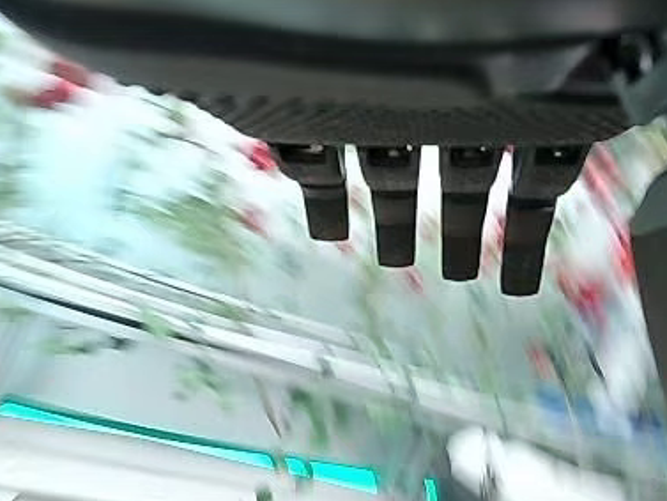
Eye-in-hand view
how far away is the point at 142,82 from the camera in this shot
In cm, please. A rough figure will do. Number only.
7
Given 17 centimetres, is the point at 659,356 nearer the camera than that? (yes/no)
Yes.
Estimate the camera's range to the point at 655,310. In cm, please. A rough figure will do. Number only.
7
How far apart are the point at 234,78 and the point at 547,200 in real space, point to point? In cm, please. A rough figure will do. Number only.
8
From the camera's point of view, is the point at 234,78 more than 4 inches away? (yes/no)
No.
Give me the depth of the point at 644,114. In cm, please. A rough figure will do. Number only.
6
